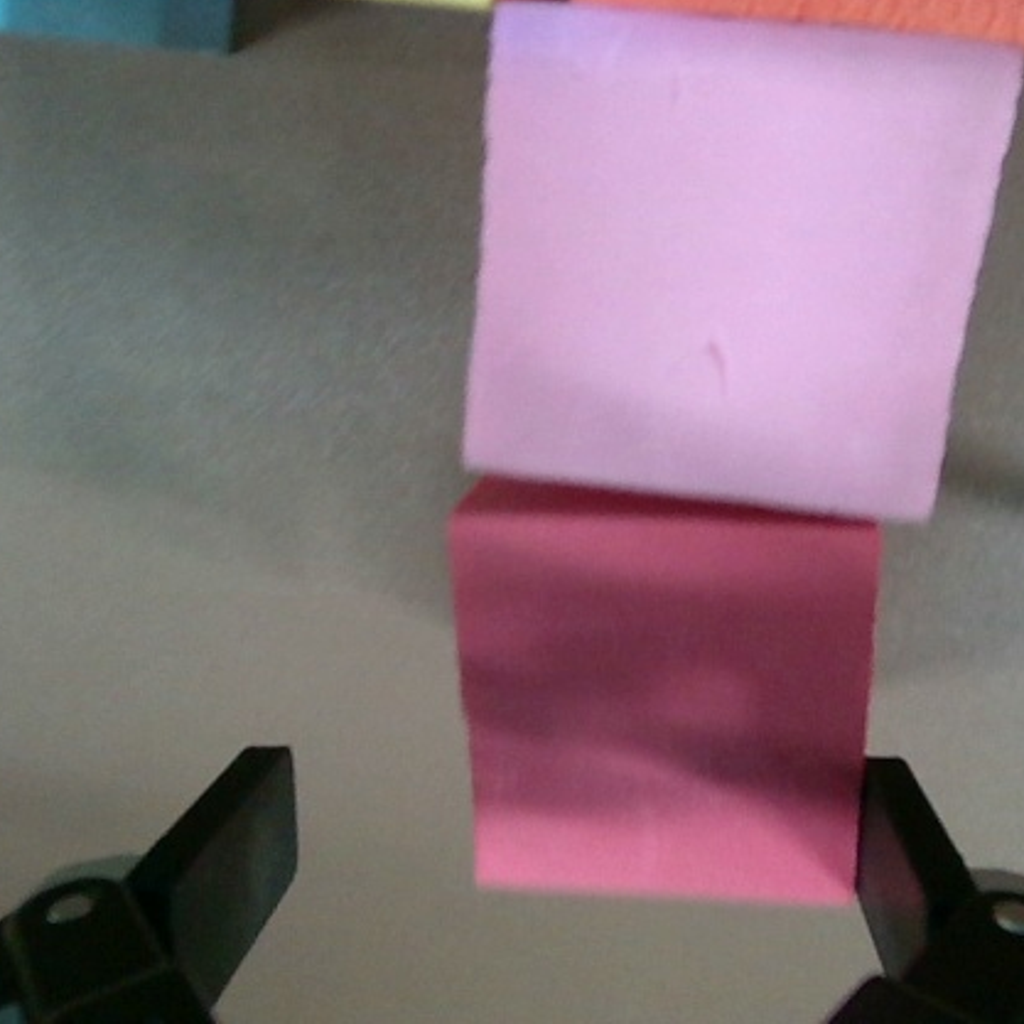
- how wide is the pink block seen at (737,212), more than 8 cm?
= no
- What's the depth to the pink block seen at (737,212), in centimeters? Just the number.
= 11.6
